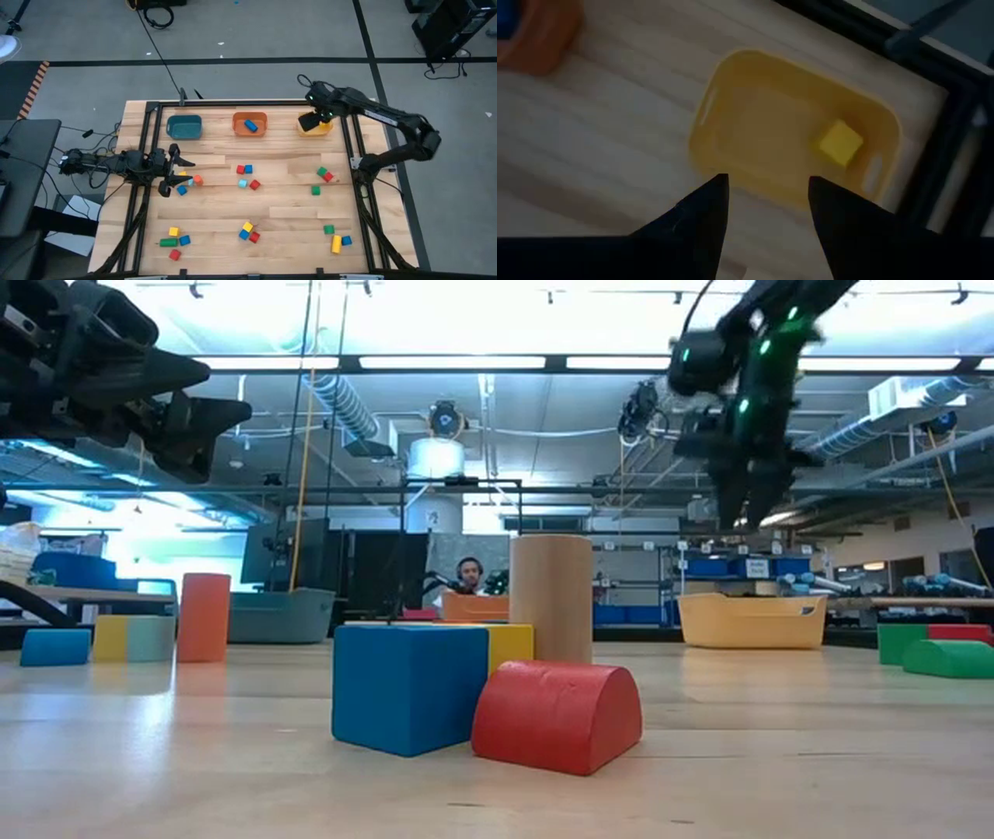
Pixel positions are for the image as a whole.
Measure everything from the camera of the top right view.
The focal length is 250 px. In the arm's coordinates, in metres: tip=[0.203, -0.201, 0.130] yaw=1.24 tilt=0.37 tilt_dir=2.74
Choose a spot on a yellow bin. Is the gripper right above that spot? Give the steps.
Yellow bin: pixel (792, 140)
Spot straight below the gripper: (754, 161)
Offset right in the image ≈ 0.037 m
Offset up in the image ≈ 0.021 m
Image right, in the arm's axes = (cos(yaw), sin(yaw)) = (cos(1.24), sin(1.24)) = (0.325, 0.946)
Image up, in the arm's axes = (-sin(yaw), cos(yaw)) = (-0.946, 0.325)
Move = offset right × image right + offset up × image up = 0.037 × (0.325, 0.946) + 0.021 × (-0.946, 0.325) = (-0.008, 0.042) m
New position = tip + move = (0.203, -0.201) + (-0.008, 0.042) = (0.195, -0.159) m
Distance to move = √((-0.008)² + 0.042²) = 0.043 m
Lined up (within 0.02 m)? 0.043 ≥ 0.02, so no
